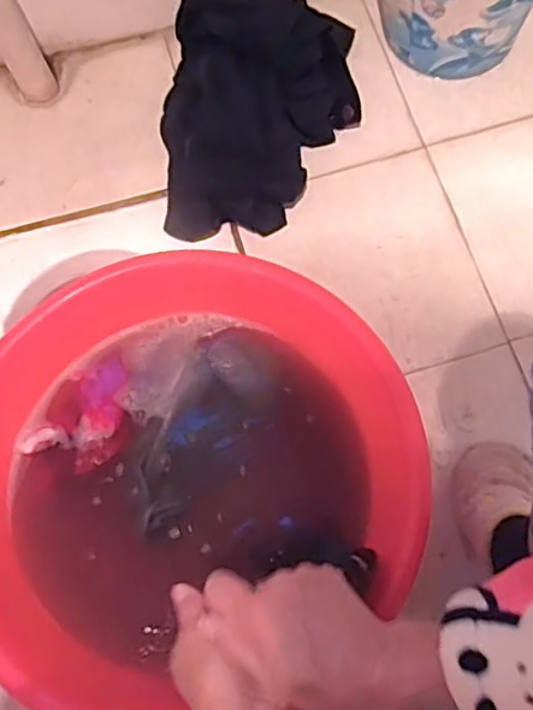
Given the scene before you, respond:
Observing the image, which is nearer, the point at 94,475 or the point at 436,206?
the point at 94,475

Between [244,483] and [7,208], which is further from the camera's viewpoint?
[7,208]

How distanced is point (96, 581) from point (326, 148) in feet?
2.06

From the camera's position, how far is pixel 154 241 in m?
0.94

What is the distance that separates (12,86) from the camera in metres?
1.02

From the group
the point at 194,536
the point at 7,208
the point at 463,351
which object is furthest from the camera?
the point at 7,208

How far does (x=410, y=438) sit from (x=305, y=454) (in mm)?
133

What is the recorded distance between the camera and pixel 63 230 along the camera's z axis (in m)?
0.95

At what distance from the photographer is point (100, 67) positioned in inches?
40.51

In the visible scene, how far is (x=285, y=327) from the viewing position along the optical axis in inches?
29.77

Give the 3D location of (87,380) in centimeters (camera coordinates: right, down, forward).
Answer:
(-20.5, 3.0, 80.4)

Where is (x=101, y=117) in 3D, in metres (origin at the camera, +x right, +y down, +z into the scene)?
(-0.234, -0.339, 0.993)

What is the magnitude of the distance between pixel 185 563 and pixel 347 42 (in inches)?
30.49

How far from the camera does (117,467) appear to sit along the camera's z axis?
0.78m

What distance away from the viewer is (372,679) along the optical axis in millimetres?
379

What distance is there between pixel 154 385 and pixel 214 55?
16.34 inches

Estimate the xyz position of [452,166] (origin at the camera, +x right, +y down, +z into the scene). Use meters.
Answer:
(0.264, -0.266, 0.953)

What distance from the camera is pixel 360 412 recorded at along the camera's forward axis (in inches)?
28.94

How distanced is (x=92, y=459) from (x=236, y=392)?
0.17m

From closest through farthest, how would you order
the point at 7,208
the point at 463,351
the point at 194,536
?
1. the point at 194,536
2. the point at 463,351
3. the point at 7,208

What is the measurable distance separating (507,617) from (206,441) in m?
0.47

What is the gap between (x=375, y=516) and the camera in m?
0.71

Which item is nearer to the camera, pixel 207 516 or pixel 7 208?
pixel 207 516
